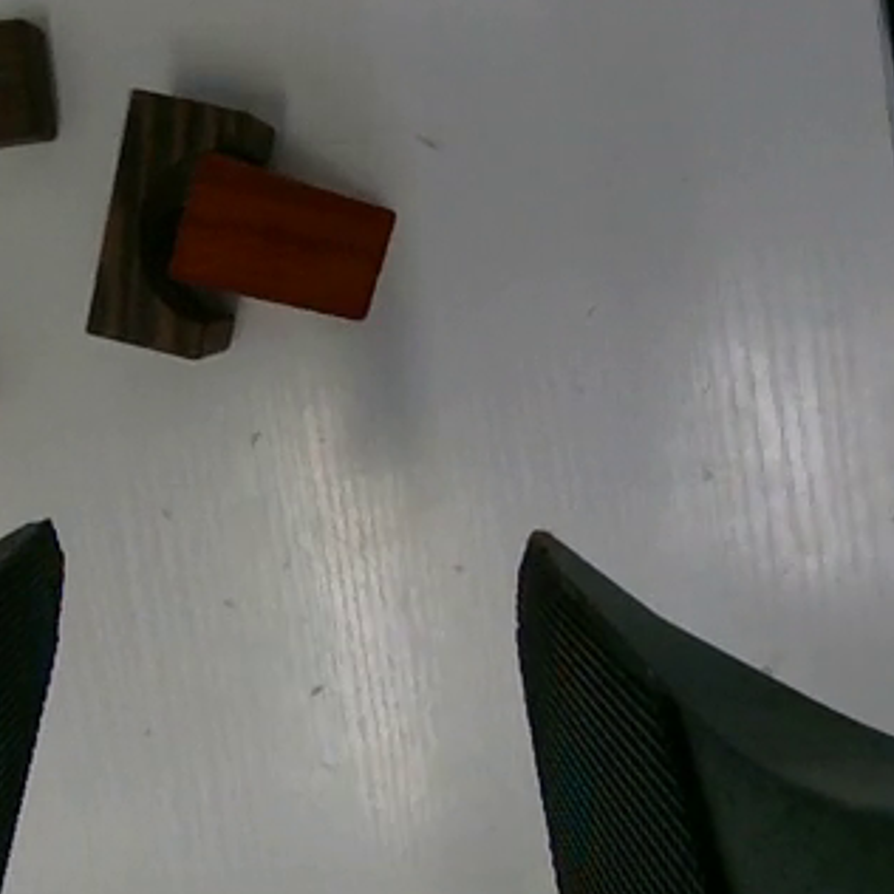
(1) If the two vertical halves of the frame changed places, would the reddish-brown block at pixel (270, 239) be found to the right of the centre line?
Solution: yes
(2) If this photo were rotated 180 degrees, would the reddish-brown block at pixel (270, 239) end up right of centre?
Solution: yes
